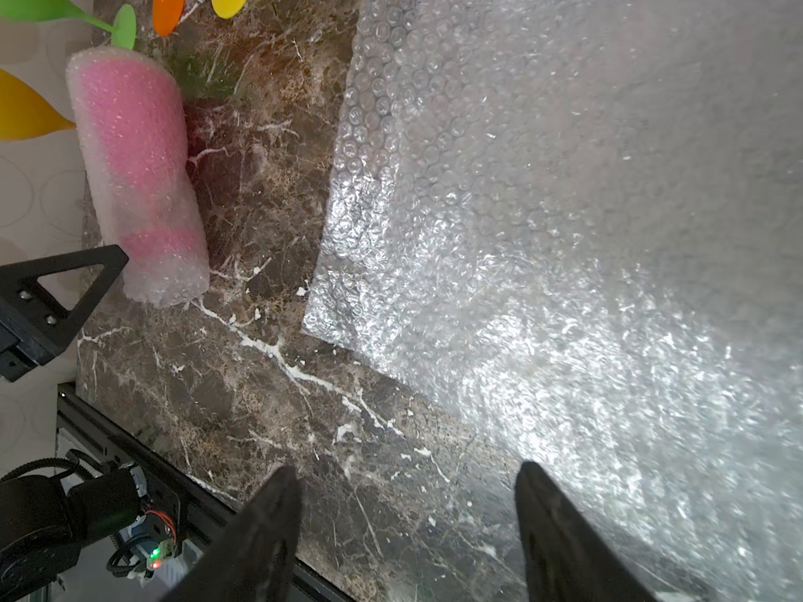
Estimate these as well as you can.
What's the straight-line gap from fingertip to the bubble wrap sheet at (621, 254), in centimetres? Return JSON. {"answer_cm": 14.1}
